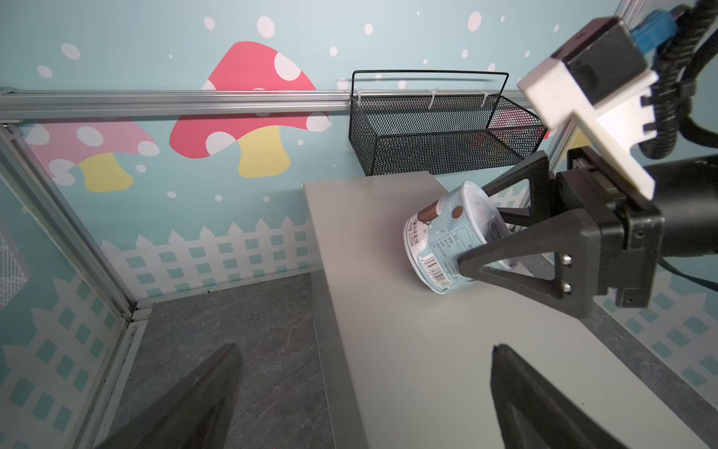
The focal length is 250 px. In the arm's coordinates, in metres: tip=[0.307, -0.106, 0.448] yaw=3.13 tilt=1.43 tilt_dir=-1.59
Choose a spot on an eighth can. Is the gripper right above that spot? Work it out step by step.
Eighth can: at (447, 237)
Spot straight below the gripper: (351, 447)
Error right in the image ≈ 0.069 m
Error up in the image ≈ 0.104 m
Image right, in the arm's axes = (cos(yaw), sin(yaw)) = (cos(3.13), sin(3.13)) = (-1.000, 0.012)
Image up, in the arm's axes = (-sin(yaw), cos(yaw)) = (-0.012, -1.000)
Move = error right * image right + error up * image up = 0.069 * (-1.000, 0.012) + 0.104 * (-0.012, -1.000) = (-0.070, -0.103) m
Goal = tip + move = (0.307, -0.106) + (-0.070, -0.103) = (0.237, -0.209) m
Distance to move = sqrt((-0.070)^2 + (-0.103)^2) = 0.125 m
Lined up (within 0.02 m)? 0.125 >= 0.02, so no
